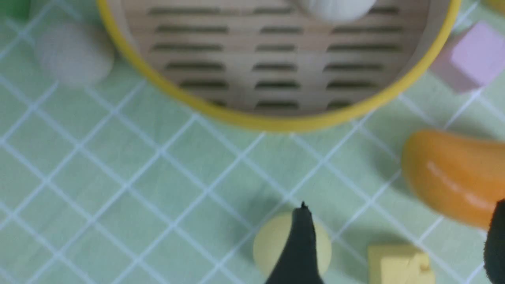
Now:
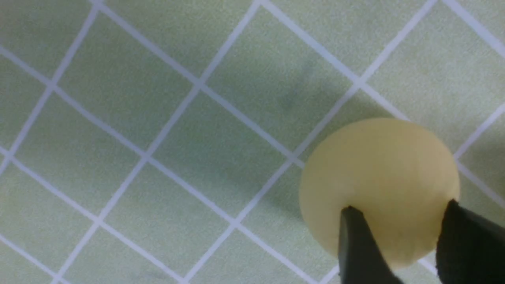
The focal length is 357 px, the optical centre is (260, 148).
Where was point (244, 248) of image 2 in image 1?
[223, 282]
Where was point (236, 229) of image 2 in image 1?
[219, 270]
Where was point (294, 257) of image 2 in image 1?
out of view
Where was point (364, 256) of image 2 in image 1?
on the gripper
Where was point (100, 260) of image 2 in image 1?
out of view
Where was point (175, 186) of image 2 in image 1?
[187, 241]
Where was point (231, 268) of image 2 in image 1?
out of view
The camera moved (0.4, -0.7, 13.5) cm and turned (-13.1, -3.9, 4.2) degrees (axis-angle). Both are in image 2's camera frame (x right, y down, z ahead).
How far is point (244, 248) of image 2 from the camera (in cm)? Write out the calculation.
Match in image 1: (223, 282)
Lens distortion: small
Without the rotation = (223, 282) rotated by (13.1, 3.9, -4.2) degrees = (255, 196)
Parallax in y = 196 - 248 = -52 px
Pixels from centre = 196 - 148 = 48 px
Depth = (focal length * move down - pixels from centre * move ahead) / parallax = (357 * (-0.7) - 48 * 13.5) / (-52) = (-249.9 - 648) / (-52) = -897.9 / (-52) = 17.3 cm
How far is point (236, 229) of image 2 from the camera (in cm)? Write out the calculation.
Match in image 1: (219, 270)
Lens distortion: small
Without the rotation = (219, 270) rotated by (13.1, 3.9, -4.2) degrees = (251, 185)
Parallax in y = 185 - 229 = -44 px
Pixels from centre = 185 - 148 = 37 px
Depth = (focal length * move down - pixels from centre * move ahead) / parallax = (357 * (-0.7) - 37 * 13.5) / (-44) = (-249.9 - 499.5) / (-44) = -749.4 / (-44) = 17.0 cm
